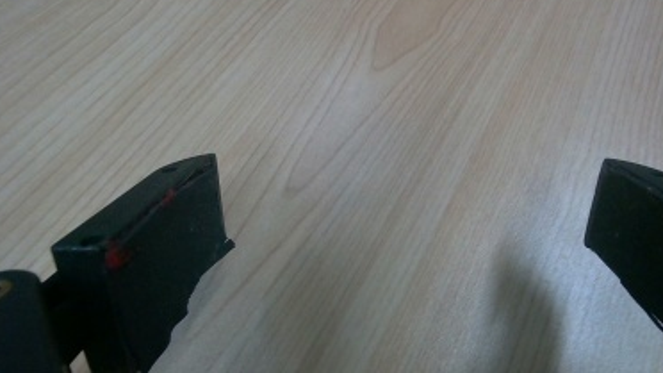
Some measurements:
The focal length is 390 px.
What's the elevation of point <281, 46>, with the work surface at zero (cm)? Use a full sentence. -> Measured up from the work surface, point <281, 46> is at 0.0 cm.
